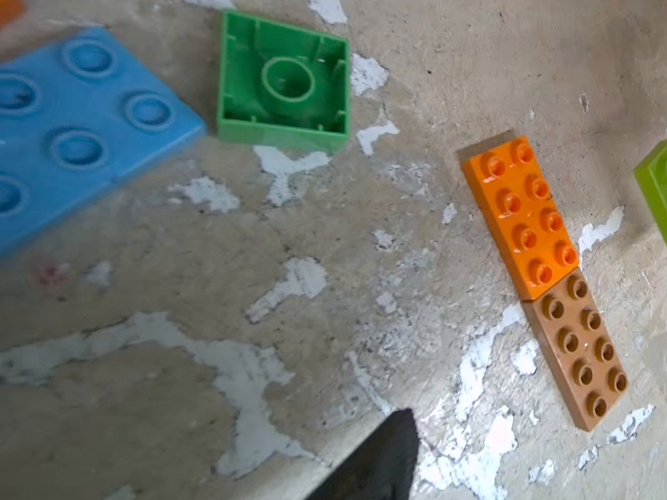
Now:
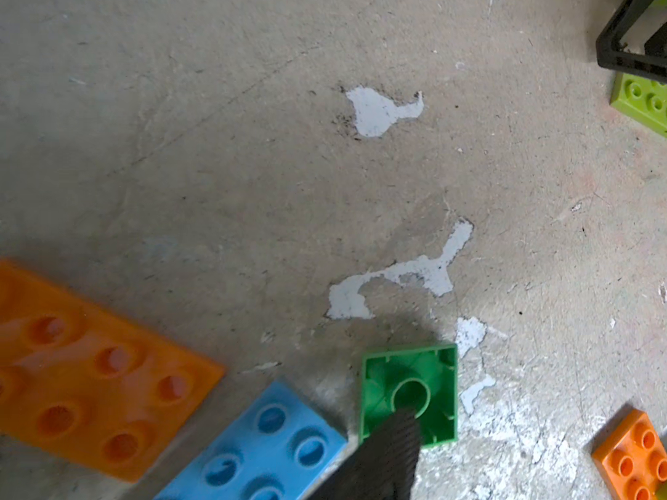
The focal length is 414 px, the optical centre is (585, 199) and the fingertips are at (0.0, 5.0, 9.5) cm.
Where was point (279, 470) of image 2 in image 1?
[104, 123]
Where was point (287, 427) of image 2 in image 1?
[116, 78]
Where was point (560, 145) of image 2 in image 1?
out of view
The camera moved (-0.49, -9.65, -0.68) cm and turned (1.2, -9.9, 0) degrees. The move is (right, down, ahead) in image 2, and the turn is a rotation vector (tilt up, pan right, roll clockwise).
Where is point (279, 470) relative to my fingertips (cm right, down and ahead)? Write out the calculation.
In image 1: (104, 123)
Lens distortion: small
Without the rotation = (104, 123) rotated by (-1.2, 9.9, 0) degrees = (246, 143)
Disparity in y = 143 - 470 = -327 px
Pixels from centre = 143 - 199 = -56 px
Depth = (focal length * move down - pixels from centre * move ahead) / disparity = (414 * (-9.65) - (-56) * (-0.68)) / (-327) = (-3995.1 - 38.08) / (-327) = -4033.18 / (-327) = 12.3 cm
Right of the camera ≈ -9.1 cm
Down from the camera ≈ 7.5 cm
From the fingertips = (right, down, depth) - fingertips = (-9.1, 7.5, 12.3) - (0.0, 5.0, 9.5) = (-9.1, 2.5, 2.8) cm
Between the fingers? no
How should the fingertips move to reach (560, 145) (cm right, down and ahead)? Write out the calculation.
In image 1: out of view, so can't triangulate
Depth ≈ 21.9 cm
Right of the camera ≈ -1.3 cm
Down from the camera ≈ -2.7 cm
From the fingertips = (right, down, depth) - fingertips = (-1.3, -2.7, 21.9) - (0.0, 5.0, 9.5) = (-1.3, -7.7, 12.4) cm
Between the fingers? no
